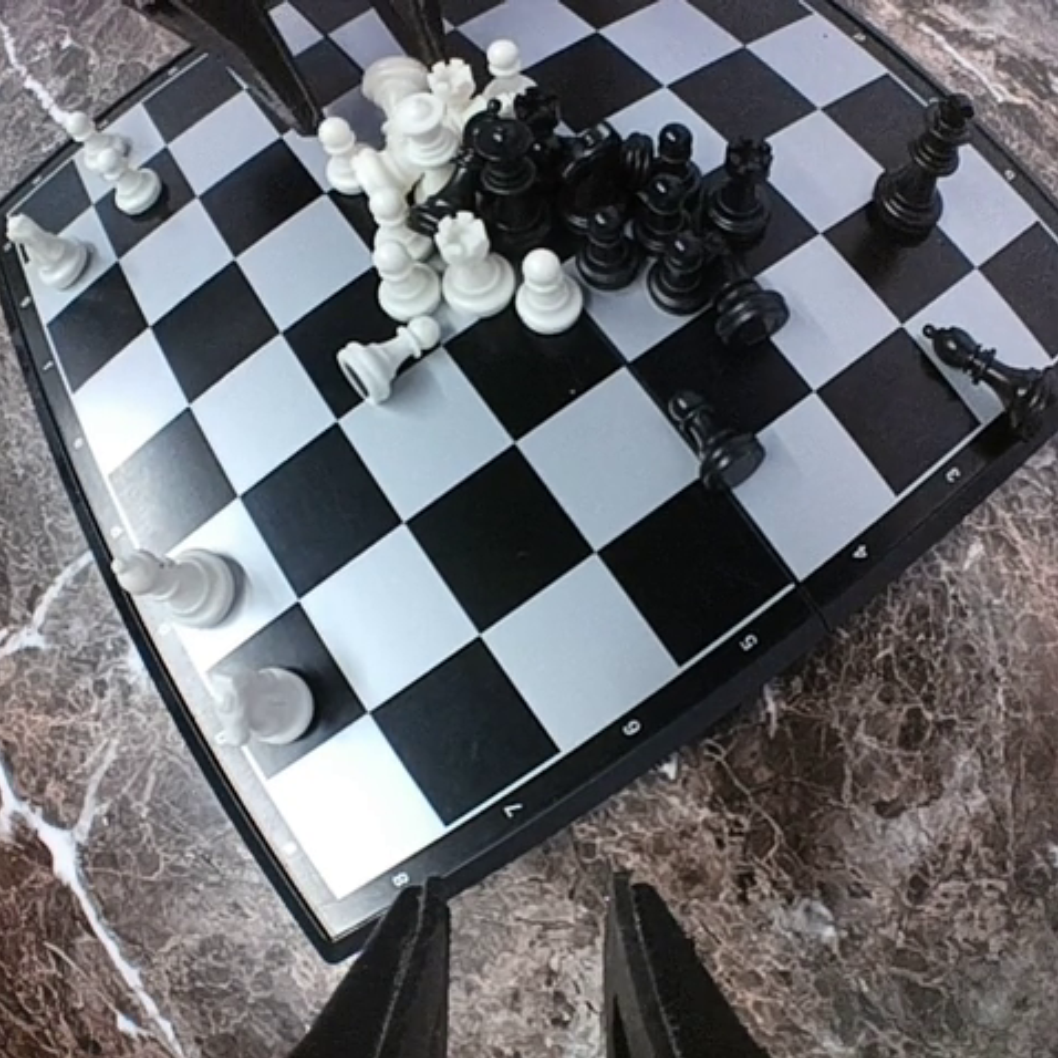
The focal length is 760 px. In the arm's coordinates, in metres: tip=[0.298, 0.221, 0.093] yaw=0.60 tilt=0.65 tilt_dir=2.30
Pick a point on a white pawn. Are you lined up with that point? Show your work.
White pawn: at (552, 297)
Where the gripper would land, going straight down: (557, 828)
Gap right in the picture ≈ 0.001 m
Gap up in the picture ≈ 0.120 m
Picture right, in the arm's axes = (cos(yaw), sin(yaw)) = (cos(0.60), sin(0.60)) = (0.825, 0.565)
Picture up, in the arm's axes = (-sin(yaw), cos(yaw)) = (-0.565, 0.825)
Move = gap right · picture right + gap up · picture up = 0.001 · (0.825, 0.565) + 0.120 · (-0.565, 0.825) = (-0.067, 0.100) m
New position = tip + move = (0.298, 0.221) + (-0.067, 0.100) = (0.231, 0.321) m
Distance to move = √((-0.067)² + 0.100²) = 0.120 m
Lined up (within 0.02 m)? 0.120 ≥ 0.02, so no
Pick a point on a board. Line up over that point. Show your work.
Board: at (507, 587)
Where the gripper would land, going straight down: (557, 828)
Gap right in the picture ≈ -0.011 m
Gap up in the picture ≈ 0.055 m
Picture right, in the arm's axes = (cos(yaw), sin(yaw)) = (cos(0.60), sin(0.60)) = (0.825, 0.565)
Picture up, in the arm's axes = (-sin(yaw), cos(yaw)) = (-0.565, 0.825)
Move = gap right · picture right + gap up · picture up = -0.011 · (0.825, 0.565) + 0.055 · (-0.565, 0.825) = (-0.040, 0.039) m
New position = tip + move = (0.298, 0.221) + (-0.040, 0.039) = (0.258, 0.260) m
Distance to move = √((-0.040)² + 0.039²) = 0.056 m
Lined up before moving (within 0.02 m)? 0.056 ≥ 0.02, so no
